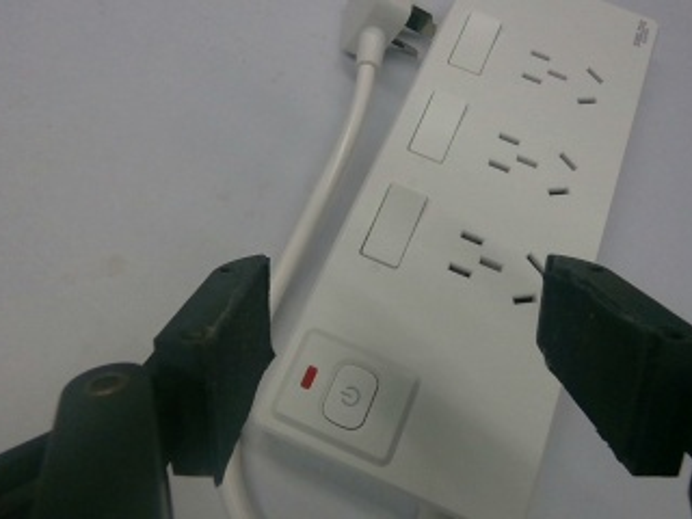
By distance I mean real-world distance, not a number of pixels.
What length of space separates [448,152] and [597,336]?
0.11m

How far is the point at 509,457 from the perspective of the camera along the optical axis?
13.8 cm

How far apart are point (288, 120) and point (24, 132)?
108 millimetres

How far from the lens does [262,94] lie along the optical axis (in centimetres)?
20.7

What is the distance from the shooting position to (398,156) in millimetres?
170

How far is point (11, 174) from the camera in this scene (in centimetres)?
19.1

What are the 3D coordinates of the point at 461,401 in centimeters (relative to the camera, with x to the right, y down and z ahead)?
(3.6, 4.4, 14.3)

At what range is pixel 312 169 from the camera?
0.640ft

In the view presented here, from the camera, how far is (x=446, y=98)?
0.18 m

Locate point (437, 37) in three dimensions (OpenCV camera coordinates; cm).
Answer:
(3.7, -9.0, 18.9)

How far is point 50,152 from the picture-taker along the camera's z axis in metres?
0.19

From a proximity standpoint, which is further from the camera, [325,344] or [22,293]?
[22,293]

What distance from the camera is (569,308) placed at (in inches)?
3.43

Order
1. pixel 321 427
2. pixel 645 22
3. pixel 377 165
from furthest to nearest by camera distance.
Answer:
1. pixel 645 22
2. pixel 377 165
3. pixel 321 427

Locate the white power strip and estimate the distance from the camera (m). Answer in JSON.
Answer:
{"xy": [511, 217], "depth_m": 0.164}

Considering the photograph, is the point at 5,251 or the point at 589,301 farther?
the point at 5,251

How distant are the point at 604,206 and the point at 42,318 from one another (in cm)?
20.7

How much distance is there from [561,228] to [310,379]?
0.10 metres
